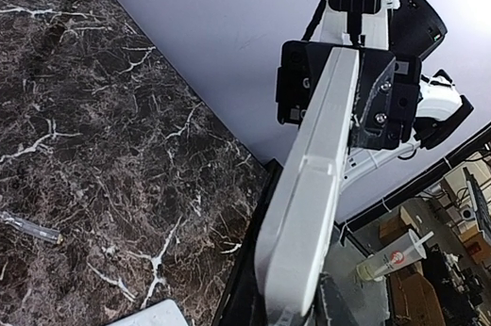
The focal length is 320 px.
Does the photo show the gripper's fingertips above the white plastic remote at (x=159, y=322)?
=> Yes.
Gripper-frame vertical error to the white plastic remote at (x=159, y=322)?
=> The up/down offset of the white plastic remote at (x=159, y=322) from the tool axis, in the gripper's own frame, is 24.9 cm down.
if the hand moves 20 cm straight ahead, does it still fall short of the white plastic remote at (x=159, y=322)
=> No
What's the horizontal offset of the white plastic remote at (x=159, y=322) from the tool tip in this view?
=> Roughly 14.3 cm to the left for the white plastic remote at (x=159, y=322).
